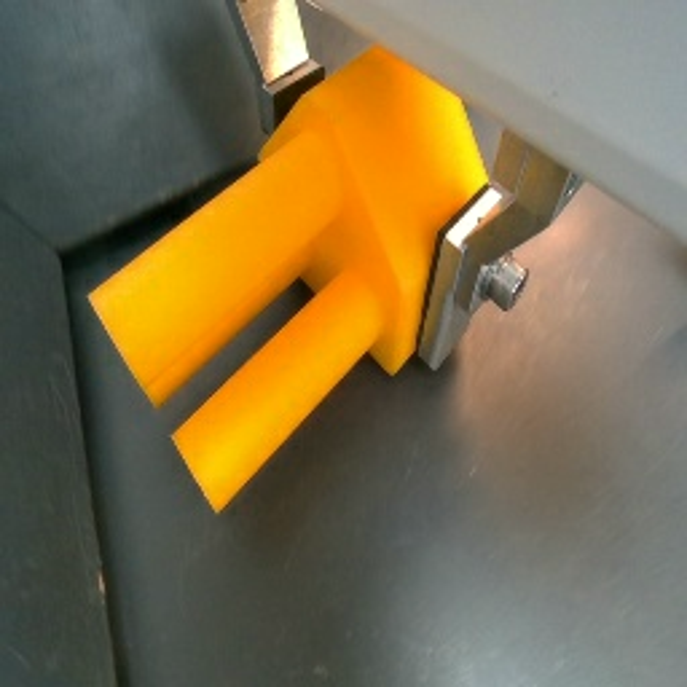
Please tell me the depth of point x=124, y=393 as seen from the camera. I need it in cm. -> 14.2cm
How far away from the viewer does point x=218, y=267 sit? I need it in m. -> 0.102m
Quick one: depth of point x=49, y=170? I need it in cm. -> 16.1cm
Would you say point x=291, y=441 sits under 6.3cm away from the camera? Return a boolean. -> false
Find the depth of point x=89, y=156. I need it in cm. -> 16.4cm
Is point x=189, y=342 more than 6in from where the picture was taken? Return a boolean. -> false
